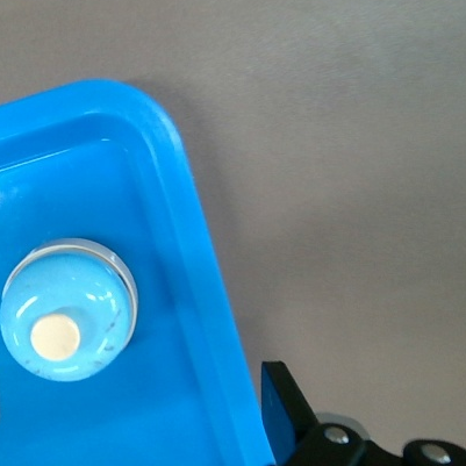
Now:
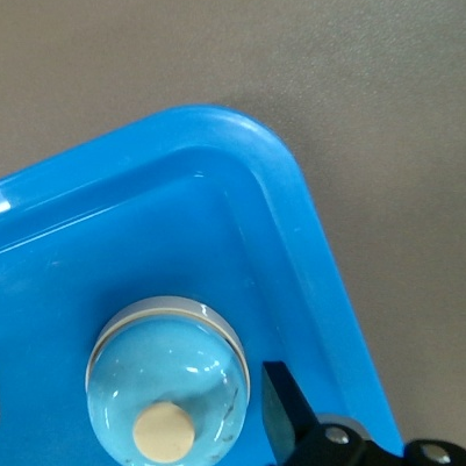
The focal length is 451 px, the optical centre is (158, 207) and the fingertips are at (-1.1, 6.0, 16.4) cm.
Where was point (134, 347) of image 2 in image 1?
[42, 272]
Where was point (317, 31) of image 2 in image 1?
[215, 31]
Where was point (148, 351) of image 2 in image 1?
[53, 276]
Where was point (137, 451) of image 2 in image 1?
[33, 350]
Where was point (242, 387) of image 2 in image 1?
[126, 311]
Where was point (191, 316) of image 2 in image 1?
[94, 255]
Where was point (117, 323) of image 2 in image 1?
[33, 254]
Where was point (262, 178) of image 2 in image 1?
[152, 146]
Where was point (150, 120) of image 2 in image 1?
[67, 88]
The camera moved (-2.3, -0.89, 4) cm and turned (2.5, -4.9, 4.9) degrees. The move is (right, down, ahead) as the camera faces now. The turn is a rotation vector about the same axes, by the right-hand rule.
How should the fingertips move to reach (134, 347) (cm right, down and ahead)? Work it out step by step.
In image 1: (42, 272)
Lens distortion: small
Corrected for the turn = (42, 272) rotated by (-2.5, 4.9, -4.9) degrees = (88, 299)
Shift in y = 299 - 347 = -48 px
Pixels from centre = 299 - 207 = 92 px
Depth = (focal length * move down - pixels from centre * move ahead) / shift = (451 * (-0.89) - 92 * 4) / (-48) = (-401.39 - 368) / (-48) = -769.39 / (-48) = 16.0 cm
Right of the camera = (x - centre x) * depth / focal length = (134 - 158) * 16.0 / 451 = -0.9 cm
Down from the camera = (y - centre y) * depth / focal length = (347 - 207) * 16.0 / 451 = 5.0 cm
From the fingertips = (right, down, depth) - fingertips = (-0.9, 5.0, 16.0) - (-1.1, 6.0, 16.4) = (0.2, -1.0, -0.4) cm
Would the fingertips close on that exact spot? maybe
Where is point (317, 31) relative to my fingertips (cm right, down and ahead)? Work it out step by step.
In image 1: (215, 31)
Lens distortion: small
Corrected for the turn = (215, 31) rotated by (-2.5, 4.9, -4.9) degrees = (239, 45)
Shift in x = 239 - 317 = -78 px
Pixels from centre = 239 - 158 = 81 px
Depth = (focal length * move right - pixels from centre * move ahead) / shift = (451 * (-2.3) - 81 * 4) / (-78) = (-1037.3 - 324) / (-78) = -1361.3 / (-78) = 17.5 cm
Right of the camera = (x - centre x) * depth / focal length = (317 - 158) * 17.5 / 451 = 6.2 cm
Down from the camera = (y - centre y) * depth / focal length = (31 - 207) * 17.5 / 451 = -6.8 cm
From the fingertips = (right, down, depth) - fingertips = (6.2, -6.8, 17.5) - (-1.1, 6.0, 16.4) = (7.3, -12.8, 1.1) cm
Would the fingertips close on that exact spot? no
